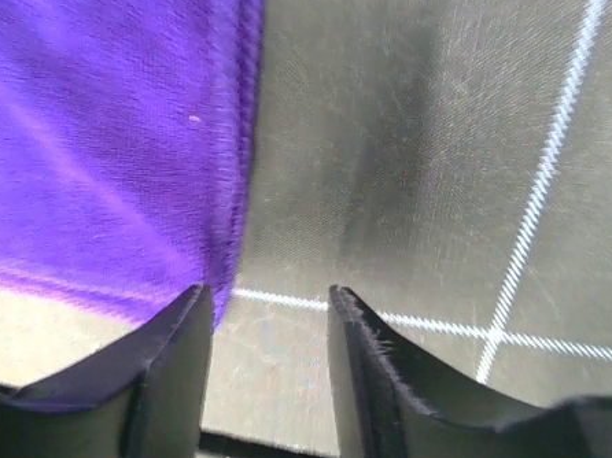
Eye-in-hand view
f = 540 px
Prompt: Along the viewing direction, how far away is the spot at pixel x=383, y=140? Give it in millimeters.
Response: 137 mm

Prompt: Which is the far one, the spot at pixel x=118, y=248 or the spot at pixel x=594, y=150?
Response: the spot at pixel x=118, y=248

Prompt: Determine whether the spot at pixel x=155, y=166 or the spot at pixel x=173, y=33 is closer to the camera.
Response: the spot at pixel x=173, y=33

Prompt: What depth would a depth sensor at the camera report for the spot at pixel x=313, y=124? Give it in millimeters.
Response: 139 mm

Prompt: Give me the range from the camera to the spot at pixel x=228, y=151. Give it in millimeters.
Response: 144 mm

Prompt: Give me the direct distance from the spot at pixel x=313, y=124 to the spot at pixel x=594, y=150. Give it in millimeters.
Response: 67 mm

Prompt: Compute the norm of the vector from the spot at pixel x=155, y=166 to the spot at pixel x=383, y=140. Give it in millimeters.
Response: 63 mm

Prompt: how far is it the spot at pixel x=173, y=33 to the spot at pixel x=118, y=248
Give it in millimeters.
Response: 71 mm

